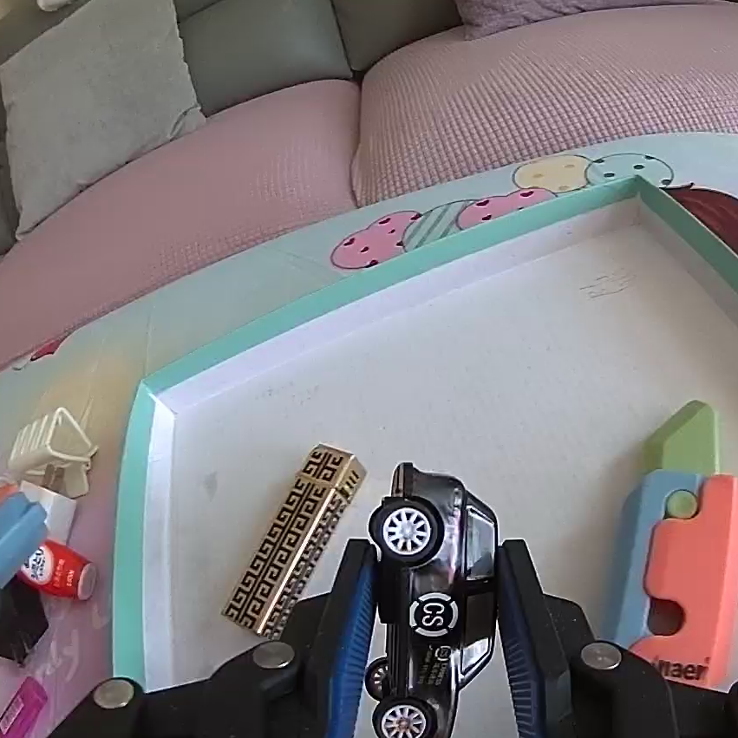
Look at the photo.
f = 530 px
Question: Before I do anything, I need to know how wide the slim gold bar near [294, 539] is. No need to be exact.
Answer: Around 1 inch

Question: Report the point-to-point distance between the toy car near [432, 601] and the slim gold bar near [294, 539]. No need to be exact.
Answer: Around 4 inches

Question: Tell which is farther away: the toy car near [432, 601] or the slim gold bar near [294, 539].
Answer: The slim gold bar

